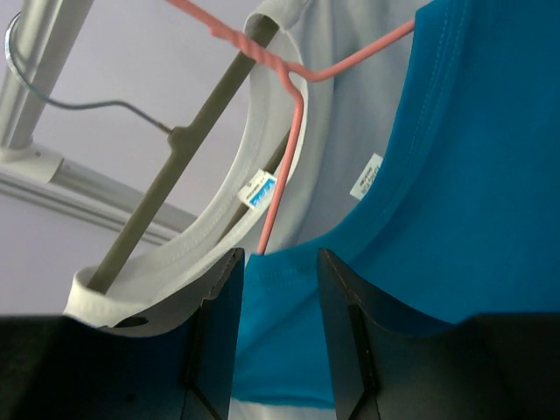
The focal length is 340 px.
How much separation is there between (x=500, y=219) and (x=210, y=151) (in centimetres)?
47.6

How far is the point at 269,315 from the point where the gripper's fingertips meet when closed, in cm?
6.5

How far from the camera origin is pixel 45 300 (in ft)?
2.214

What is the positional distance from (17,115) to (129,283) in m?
0.113

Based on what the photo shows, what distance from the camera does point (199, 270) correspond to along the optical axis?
198 mm

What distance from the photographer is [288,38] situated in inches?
7.63

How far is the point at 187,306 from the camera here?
0.085 meters

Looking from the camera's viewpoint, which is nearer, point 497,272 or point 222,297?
point 222,297

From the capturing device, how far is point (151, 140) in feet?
1.845

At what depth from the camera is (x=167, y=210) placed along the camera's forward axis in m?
0.319

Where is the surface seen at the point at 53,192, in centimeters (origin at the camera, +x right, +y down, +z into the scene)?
(-47.7, -4.3, 70.5)

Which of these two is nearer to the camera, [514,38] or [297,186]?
[514,38]

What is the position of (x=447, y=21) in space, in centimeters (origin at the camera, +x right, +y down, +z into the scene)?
(6.8, -7.9, 14.0)

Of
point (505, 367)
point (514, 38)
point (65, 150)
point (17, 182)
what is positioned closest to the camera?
point (505, 367)

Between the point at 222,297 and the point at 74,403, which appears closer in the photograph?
the point at 74,403

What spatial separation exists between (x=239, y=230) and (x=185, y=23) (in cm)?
30.4

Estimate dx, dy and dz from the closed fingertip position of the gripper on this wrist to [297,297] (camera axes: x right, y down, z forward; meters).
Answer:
(0.009, 0.028, 0.042)

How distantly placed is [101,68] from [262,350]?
1.367 ft

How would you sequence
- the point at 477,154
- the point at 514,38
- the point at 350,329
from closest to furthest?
1. the point at 350,329
2. the point at 514,38
3. the point at 477,154

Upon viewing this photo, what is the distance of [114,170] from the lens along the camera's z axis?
0.636 meters

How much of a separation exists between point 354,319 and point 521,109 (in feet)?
0.468

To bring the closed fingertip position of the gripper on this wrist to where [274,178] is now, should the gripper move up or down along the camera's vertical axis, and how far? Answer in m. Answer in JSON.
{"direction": "up", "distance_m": 0.041}

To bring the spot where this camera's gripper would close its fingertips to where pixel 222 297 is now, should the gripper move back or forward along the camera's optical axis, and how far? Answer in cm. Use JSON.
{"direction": "back", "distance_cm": 4.7}

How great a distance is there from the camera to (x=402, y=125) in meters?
0.155

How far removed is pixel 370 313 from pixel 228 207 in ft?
0.508

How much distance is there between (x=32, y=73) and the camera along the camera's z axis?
15.9cm

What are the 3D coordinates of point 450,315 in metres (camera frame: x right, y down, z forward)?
(0.112, 0.068, 0.229)
